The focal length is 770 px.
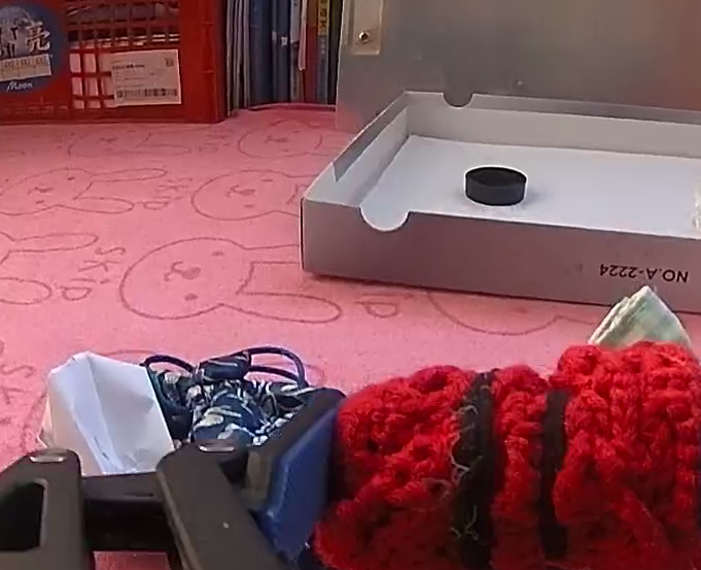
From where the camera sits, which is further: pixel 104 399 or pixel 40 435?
pixel 40 435

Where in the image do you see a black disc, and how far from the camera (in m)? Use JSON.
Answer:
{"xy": [493, 185], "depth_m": 0.405}

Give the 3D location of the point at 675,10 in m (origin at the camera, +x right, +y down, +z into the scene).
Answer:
(0.233, -0.202, 0.502)

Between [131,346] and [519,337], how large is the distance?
0.504 feet

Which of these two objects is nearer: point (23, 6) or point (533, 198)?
point (533, 198)

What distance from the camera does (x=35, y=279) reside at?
13.72 inches

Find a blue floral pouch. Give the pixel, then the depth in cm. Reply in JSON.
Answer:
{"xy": [224, 396], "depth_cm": 21.1}

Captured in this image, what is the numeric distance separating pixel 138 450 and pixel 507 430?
0.116 m

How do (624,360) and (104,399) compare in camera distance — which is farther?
(104,399)

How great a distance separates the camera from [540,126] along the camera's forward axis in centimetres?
50.1

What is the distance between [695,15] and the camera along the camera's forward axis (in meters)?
0.500

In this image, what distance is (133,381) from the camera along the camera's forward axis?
0.212m

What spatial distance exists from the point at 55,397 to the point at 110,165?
0.336m

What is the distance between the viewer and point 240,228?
39.6 centimetres

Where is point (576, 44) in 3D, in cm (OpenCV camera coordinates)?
(16.2, -17.5, 52.5)

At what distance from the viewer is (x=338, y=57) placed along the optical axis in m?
0.586

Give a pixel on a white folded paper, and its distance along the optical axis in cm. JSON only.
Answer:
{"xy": [100, 411], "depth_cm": 20.2}

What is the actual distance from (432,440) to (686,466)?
4.2 cm

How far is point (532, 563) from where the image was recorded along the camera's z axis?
0.121m

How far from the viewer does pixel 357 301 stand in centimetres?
32.6

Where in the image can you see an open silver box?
[614,278]
